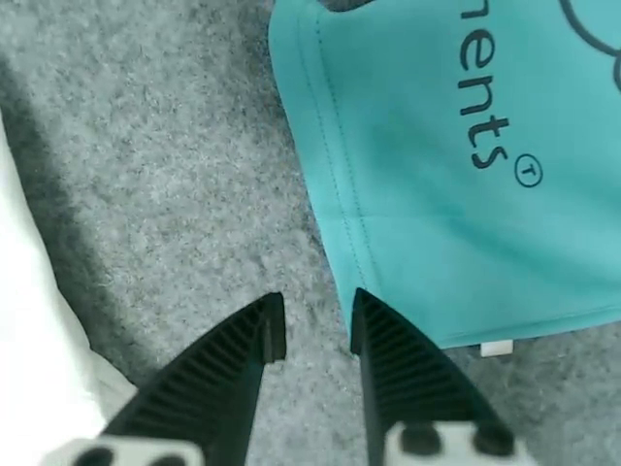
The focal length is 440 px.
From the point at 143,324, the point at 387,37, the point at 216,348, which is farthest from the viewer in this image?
the point at 143,324

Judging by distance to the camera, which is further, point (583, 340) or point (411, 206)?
point (583, 340)

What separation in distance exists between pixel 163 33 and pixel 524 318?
0.18m

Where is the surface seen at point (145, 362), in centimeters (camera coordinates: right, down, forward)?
(-7.6, 6.0, 20.5)

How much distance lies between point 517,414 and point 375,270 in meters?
0.11

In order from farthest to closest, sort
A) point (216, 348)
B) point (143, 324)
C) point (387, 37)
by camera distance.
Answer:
point (143, 324) → point (387, 37) → point (216, 348)

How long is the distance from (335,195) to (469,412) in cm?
10.4

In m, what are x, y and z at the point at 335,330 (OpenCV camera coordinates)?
(0.012, 0.044, 0.199)

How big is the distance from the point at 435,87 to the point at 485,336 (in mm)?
100

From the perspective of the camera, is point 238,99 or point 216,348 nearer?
point 216,348

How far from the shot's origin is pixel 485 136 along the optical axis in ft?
0.54

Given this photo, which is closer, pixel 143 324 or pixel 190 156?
pixel 190 156

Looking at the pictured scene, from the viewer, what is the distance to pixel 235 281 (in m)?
0.19

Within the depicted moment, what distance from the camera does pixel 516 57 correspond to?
0.15 meters

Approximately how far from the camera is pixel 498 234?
16.7 centimetres

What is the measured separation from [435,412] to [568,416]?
0.18m

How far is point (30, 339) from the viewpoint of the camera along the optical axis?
168mm

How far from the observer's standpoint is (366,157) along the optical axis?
0.550 ft

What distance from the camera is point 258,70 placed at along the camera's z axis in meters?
0.16

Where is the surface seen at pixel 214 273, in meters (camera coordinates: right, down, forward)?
(-0.041, 0.017, 0.188)

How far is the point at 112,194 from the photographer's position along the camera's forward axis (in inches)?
6.88

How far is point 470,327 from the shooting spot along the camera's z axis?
17.8cm

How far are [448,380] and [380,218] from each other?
0.09 meters
